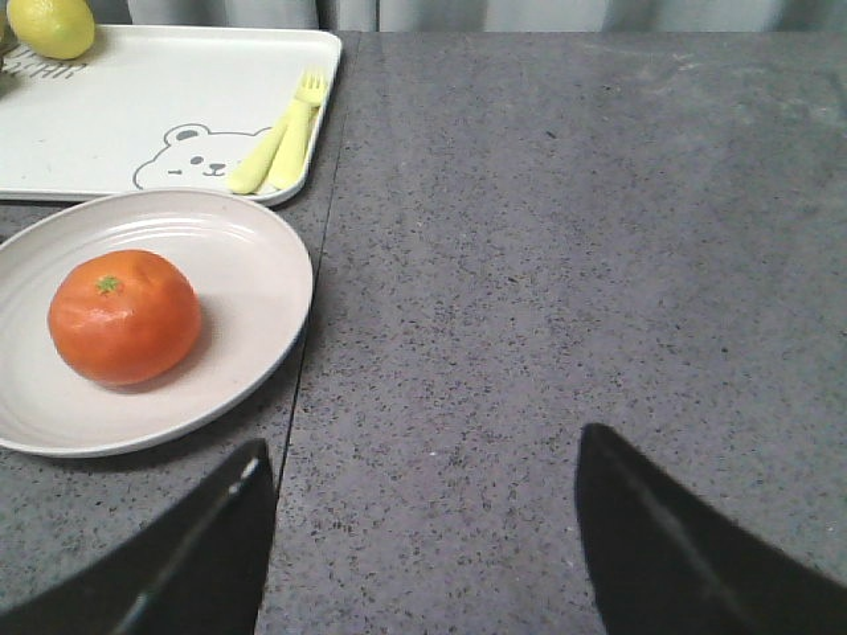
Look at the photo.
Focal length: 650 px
### Hey, is the plate near (242,257) within 60cm of your fingertips right now? Write 1 for yes and 0 for no.
1

### Lateral offset direction of the orange near (125,320) relative to the TCP: left or right?
Left.

### Would the hand remain short of the orange near (125,320) following a 10cm forward move along its axis? Write 1 for yes and 0 for no.
1

